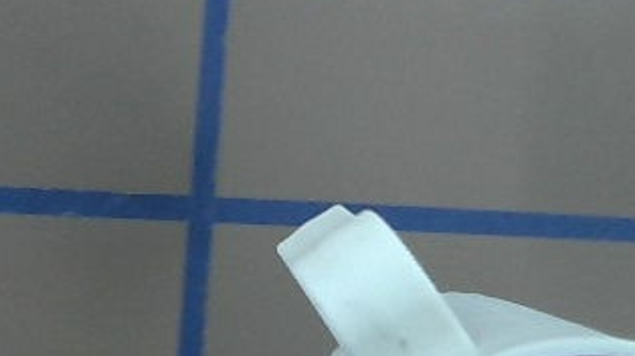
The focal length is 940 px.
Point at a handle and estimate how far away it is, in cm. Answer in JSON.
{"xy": [365, 282], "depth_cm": 18.5}
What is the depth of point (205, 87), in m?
0.37
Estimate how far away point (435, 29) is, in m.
0.39
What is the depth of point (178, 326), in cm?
35.2
